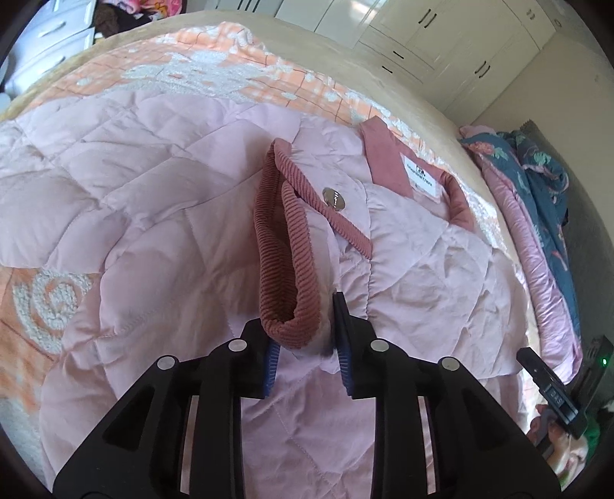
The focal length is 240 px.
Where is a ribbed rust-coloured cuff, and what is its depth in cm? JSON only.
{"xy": [286, 276], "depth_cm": 10.3}
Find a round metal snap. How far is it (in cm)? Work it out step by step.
Position in the image: (334, 199)
Edges: (322, 191), (345, 206)
Span in the image = √((345 − 322)² + (206 − 191)²) = 27 px
Actual span ≈ 1.6 cm
Depth = focal length × actual span ÷ span in the image = 240 × 1.6 ÷ 27 = 14.2 cm
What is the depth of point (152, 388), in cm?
5.1
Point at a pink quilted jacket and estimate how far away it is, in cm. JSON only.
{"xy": [161, 200], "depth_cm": 11.2}
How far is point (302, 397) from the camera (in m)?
0.107
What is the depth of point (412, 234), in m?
0.174
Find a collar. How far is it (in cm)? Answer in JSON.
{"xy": [388, 161], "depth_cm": 24.7}
